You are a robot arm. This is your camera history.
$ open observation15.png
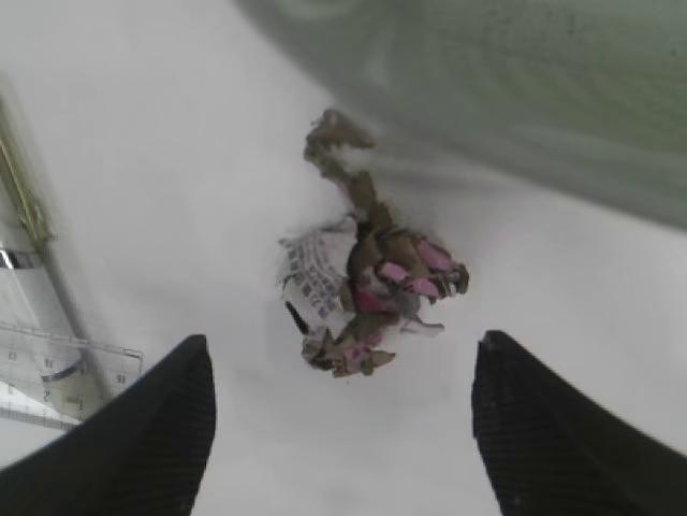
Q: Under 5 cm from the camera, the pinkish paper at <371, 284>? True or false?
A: False
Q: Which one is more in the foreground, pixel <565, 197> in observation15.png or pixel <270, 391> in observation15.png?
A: Pixel <565, 197> in observation15.png
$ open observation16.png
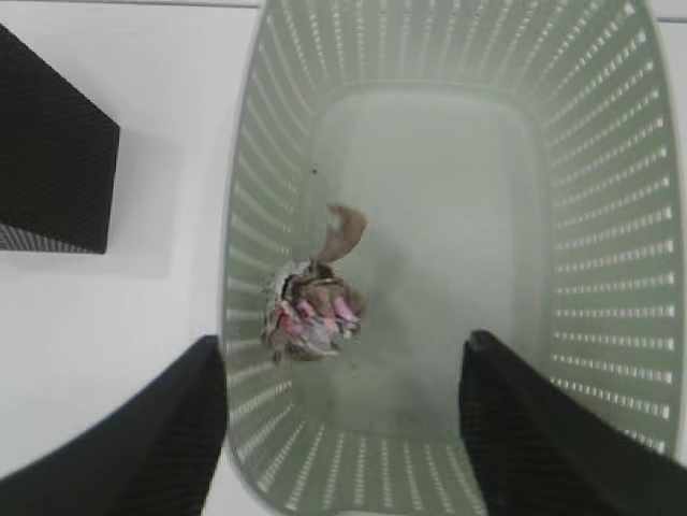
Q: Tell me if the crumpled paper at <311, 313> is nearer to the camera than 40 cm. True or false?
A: True
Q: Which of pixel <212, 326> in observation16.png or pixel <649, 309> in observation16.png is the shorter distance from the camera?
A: Pixel <649, 309> in observation16.png
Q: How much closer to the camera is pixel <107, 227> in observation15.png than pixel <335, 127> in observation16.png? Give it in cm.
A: 13.5 cm
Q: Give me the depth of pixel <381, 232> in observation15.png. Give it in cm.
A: 13.4 cm
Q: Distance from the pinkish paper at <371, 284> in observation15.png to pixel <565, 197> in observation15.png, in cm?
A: 5.9 cm
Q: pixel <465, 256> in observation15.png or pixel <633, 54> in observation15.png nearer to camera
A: Pixel <633, 54> in observation15.png
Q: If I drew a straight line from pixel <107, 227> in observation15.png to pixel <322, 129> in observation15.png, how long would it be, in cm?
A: 6.8 cm
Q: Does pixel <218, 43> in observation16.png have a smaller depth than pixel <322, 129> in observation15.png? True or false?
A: False
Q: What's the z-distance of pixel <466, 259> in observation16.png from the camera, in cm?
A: 27.0 cm
